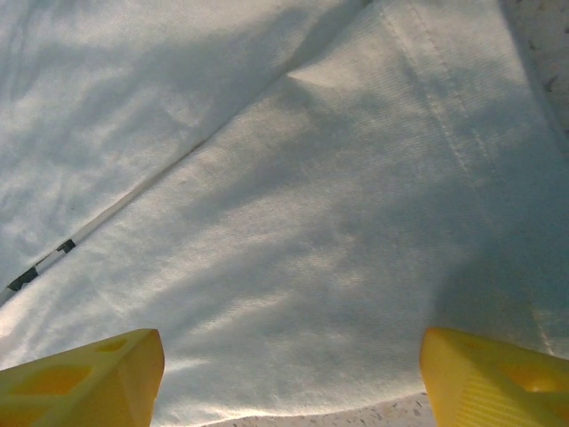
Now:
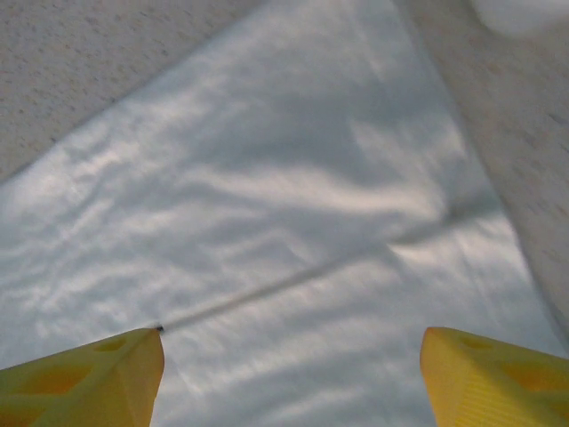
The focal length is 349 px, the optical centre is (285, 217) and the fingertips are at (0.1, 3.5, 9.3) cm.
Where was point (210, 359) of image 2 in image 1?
[121, 273]
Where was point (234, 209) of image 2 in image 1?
[96, 70]
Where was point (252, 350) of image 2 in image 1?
[156, 255]
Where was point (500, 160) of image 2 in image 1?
out of view
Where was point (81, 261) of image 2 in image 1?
out of view
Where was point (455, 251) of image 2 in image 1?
[389, 52]
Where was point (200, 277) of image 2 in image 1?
[84, 175]
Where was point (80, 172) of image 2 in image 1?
out of view
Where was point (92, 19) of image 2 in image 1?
out of view
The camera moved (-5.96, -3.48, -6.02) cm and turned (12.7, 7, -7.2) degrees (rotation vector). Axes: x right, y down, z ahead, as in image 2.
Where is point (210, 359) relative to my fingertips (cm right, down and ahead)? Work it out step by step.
In image 1: (121, 273)
Lens distortion: small
With the camera's turn undone = (121, 273) rotated by (-12.7, -7, 7.2) degrees = (42, 336)
Shift in x = 42 - 210 = -168 px
Pixels from centre = 42 - 285 = -243 px
Depth = (focal length * move right - pixels from centre * move ahead) / shift = (349 * (-5.96) - (-243) * (-6.02)) / (-168) = (-2080.04 - 1462.86) / (-168) = -3542.9 / (-168) = 21.1 cm
Right of the camera = (x - centre x) * depth / focal length = (210 - 285) * 21.1 / 349 = -4.5 cm
Down from the camera = (y - centre y) * depth / focal length = (359 - 217) * 21.1 / 349 = 8.6 cm
Offset = (right, down, depth) - fingertips = (-4.5, 8.6, 21.1) - (0.1, 3.5, 9.3) = (-4.6, 5.1, 11.8) cm
If I closed now, would that point be between the fingertips? no
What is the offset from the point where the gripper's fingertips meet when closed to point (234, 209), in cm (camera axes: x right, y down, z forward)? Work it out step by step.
In image 1: (96, 70)
Lens distortion: small
With the camera's turn undone = (96, 70) rotated by (-12.7, -7, 7.2) degrees = (69, 123)
Shift in x = 69 - 234 = -165 px
Pixels from centre = 69 - 285 = -216 px
Depth = (focal length * move right - pixels from centre * move ahead) / shift = (349 * (-5.96) - (-216) * (-6.02)) / (-165) = (-2080.04 - 1300.32) / (-165) = -3380.36 / (-165) = 20.5 cm
Right of the camera = (x - centre x) * depth / focal length = (234 - 285) * 20.5 / 349 = -3.0 cm
Down from the camera = (y - centre y) * depth / focal length = (209 - 217) * 20.5 / 349 = -0.5 cm
Offset = (right, down, depth) - fingertips = (-3.0, -0.5, 20.5) - (0.1, 3.5, 9.3) = (-3.1, -4.0, 11.2) cm
If I closed now, would that point be between the fingertips? no
